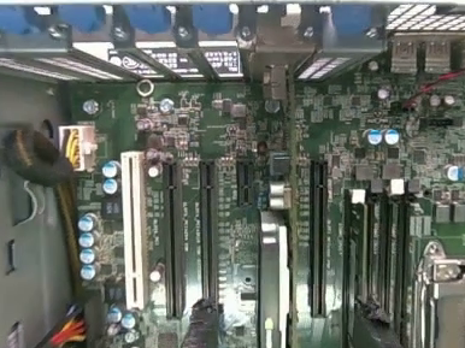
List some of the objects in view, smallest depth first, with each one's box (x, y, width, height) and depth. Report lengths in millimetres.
- white PCI slot: [120, 152, 28, 157], 252 mm
- blue capacitor: [384, 129, 16, 17], 258 mm
- blue capacitor: [367, 129, 16, 17], 258 mm
- blue capacitor: [101, 160, 18, 18], 258 mm
- blue capacitor: [102, 178, 16, 17], 259 mm
- black PCIe slot: [308, 161, 20, 156], 260 mm
- blue capacitor: [77, 213, 21, 19], 260 mm
- blue capacitor: [78, 232, 18, 16], 261 mm
- blue capacitor: [80, 248, 16, 17], 261 mm
- blue capacitor: [80, 264, 16, 17], 262 mm
- blue capacitor: [445, 165, 19, 17], 264 mm
- black RAM slot: [236, 160, 18, 47], 264 mm
- blue capacitor: [107, 306, 16, 18], 266 mm
- blue capacitor: [120, 312, 16, 18], 266 mm
- black PCIe slot: [199, 161, 20, 141], 267 mm
- black PCIe slot: [163, 163, 23, 155], 268 mm

